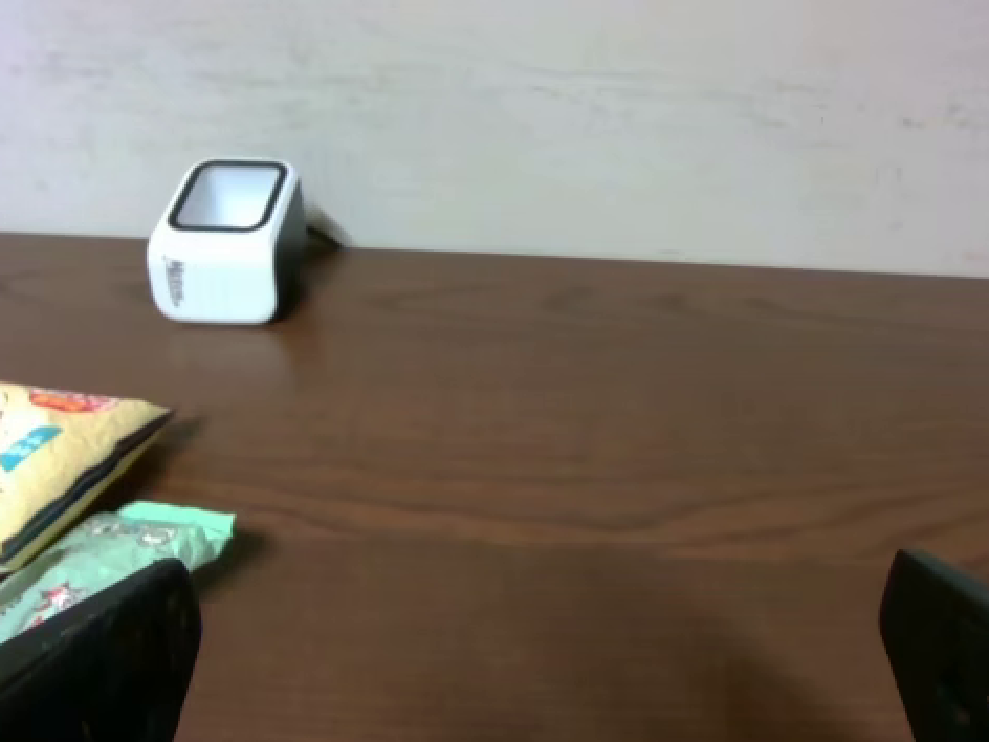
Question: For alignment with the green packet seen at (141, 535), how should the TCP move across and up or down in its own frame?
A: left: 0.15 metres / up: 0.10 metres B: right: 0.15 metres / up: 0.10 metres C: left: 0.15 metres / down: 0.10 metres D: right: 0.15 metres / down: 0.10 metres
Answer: C

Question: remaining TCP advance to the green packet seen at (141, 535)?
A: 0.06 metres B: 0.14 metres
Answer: B

